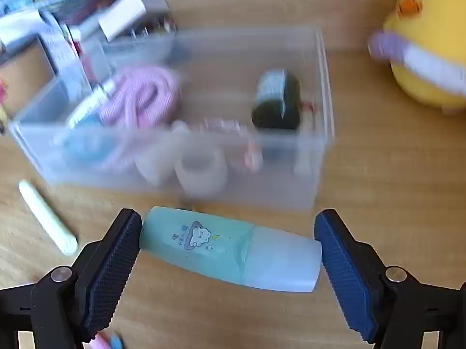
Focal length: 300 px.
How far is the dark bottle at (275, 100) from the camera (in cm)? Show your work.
Actual size ≈ 4.0 cm
Edges: (255, 100), (301, 100)
Apparent size = 301 - 255 = 46 px
Depth = focal length · actual size / apparent size = 300 · 4.0 / 46 = 26.1 cm
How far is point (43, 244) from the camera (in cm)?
21.0
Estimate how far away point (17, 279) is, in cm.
18.3
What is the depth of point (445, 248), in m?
0.157
